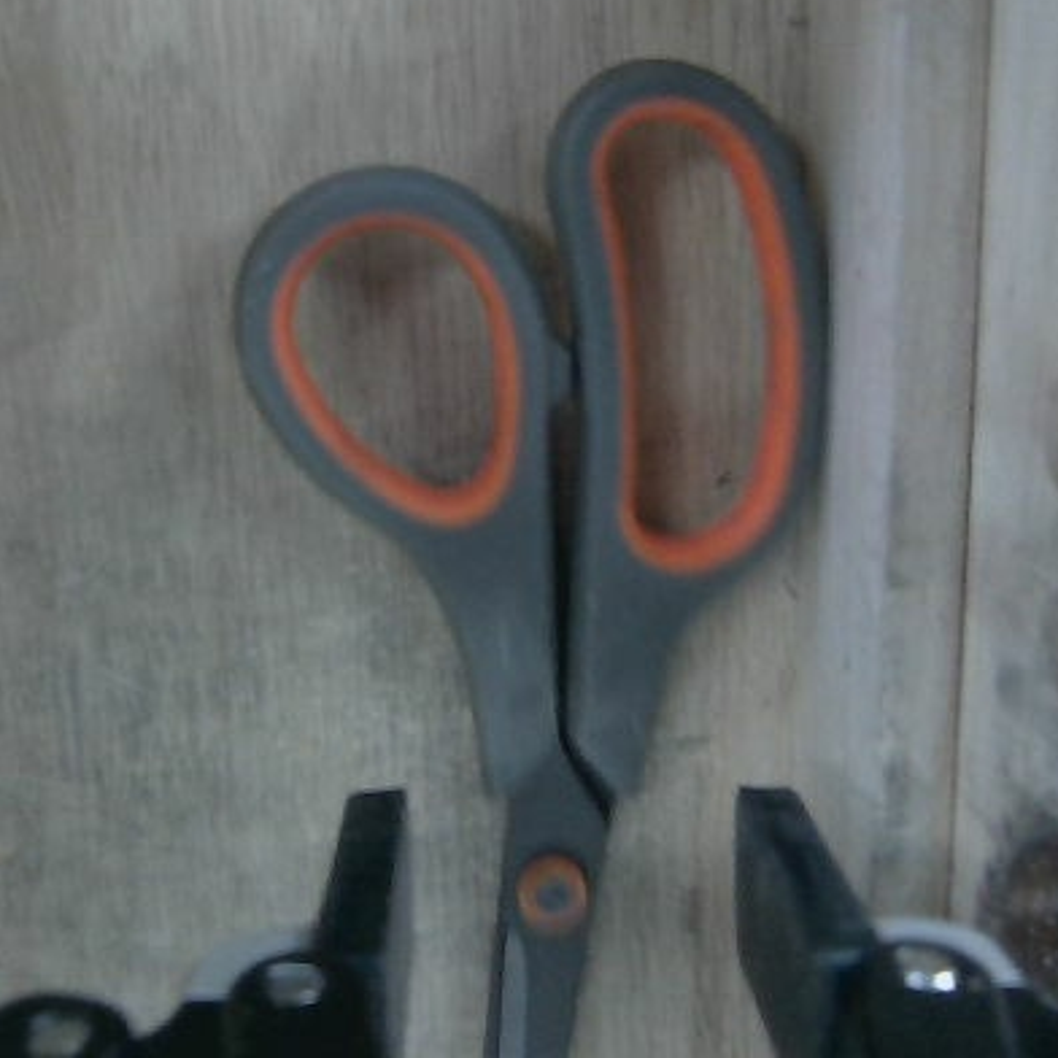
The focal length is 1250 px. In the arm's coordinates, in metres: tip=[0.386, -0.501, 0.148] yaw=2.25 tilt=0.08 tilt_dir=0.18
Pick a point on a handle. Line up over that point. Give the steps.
Handle: pixel (643, 578)
Spot straight below the gripper: (566, 771)
Gap right in the picture ~ 0.012 m
Gap up in the picture ~ 0.030 m
Picture right, in the arm's axes = (cos(yaw), sin(yaw)) = (cos(2.25), sin(2.25)) = (-0.628, 0.778)
Picture up, in the arm's axes = (-sin(yaw), cos(yaw)) = (-0.778, -0.628)
Move = gap right * picture right + gap up * picture up = 0.012 * (-0.628, 0.778) + 0.030 * (-0.778, -0.628) = (-0.031, -0.010) m
Target = tip + move = (0.386, -0.501) + (-0.031, -0.010) = (0.355, -0.511) m
Length of the move = sqrt((-0.031)**2 + (-0.010)**2) = 0.033 m
Already lined up (within 0.02 m)? 0.033 >= 0.02, so no
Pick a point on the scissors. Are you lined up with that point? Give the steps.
Scissors: pixel (565, 678)
Spot straight below the gripper: (566, 771)
Gap right in the picture ~ 0.001 m
Gap up in the picture ~ 0.015 m
Picture right, in the arm's axes = (cos(yaw), sin(yaw)) = (cos(2.25), sin(2.25)) = (-0.628, 0.778)
Picture up, in the arm's axes = (-sin(yaw), cos(yaw)) = (-0.778, -0.628)
Move = gap right * picture right + gap up * picture up = 0.001 * (-0.628, 0.778) + 0.015 * (-0.778, -0.628) = (-0.012, -0.009) m
Target = tip + move = (0.386, -0.501) + (-0.012, -0.009) = (0.374, -0.510) m
Length of the move = sqrt((-0.012)**2 + (-0.009)**2) = 0.015 m
Lined up (within 0.02 m)? 0.015 < 0.02, so yes
